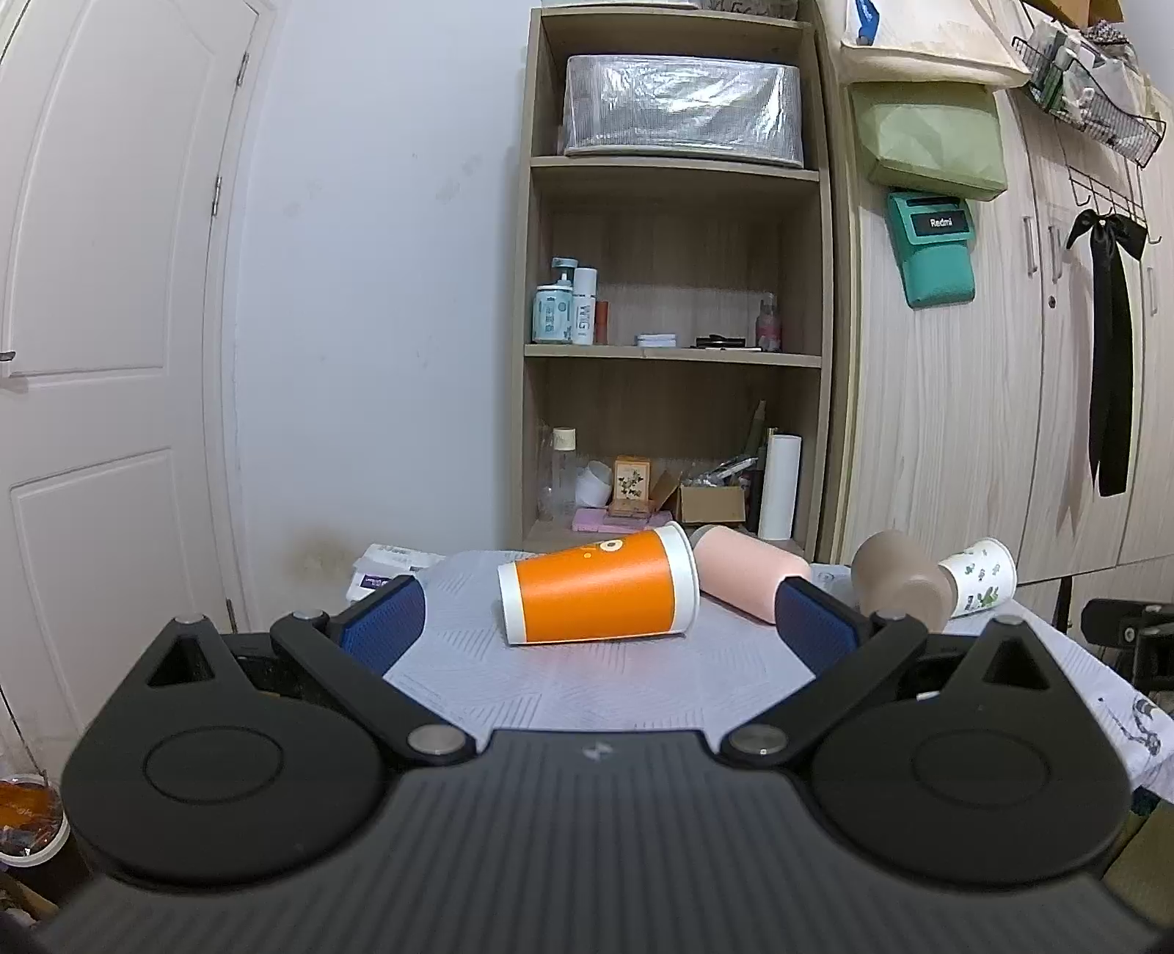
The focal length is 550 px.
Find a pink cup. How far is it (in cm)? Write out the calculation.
Location: (748, 573)
Edge pixels: (727, 604), (759, 540)
Apparent span = sqrt((759 - 727)**2 + (604 - 540)**2) = 72 px
Physical span ~ 6.0 cm
Depth = focal length * physical span / apparent span = 550 * 6.0 / 72 = 45.8 cm
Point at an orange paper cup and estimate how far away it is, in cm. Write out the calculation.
Location: (599, 587)
Edge pixels: (499, 597), (697, 576)
Apparent span = sqrt((697 - 499)**2 + (597 - 576)**2) = 199 px
Physical span ~ 13.7 cm
Depth = focal length * physical span / apparent span = 550 * 13.7 / 199 = 37.9 cm
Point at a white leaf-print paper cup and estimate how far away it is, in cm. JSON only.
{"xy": [980, 577], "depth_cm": 39.0}
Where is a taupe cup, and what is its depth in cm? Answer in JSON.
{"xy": [899, 579], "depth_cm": 35.3}
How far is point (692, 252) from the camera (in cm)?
102.5
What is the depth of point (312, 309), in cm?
117.0
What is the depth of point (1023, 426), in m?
0.703
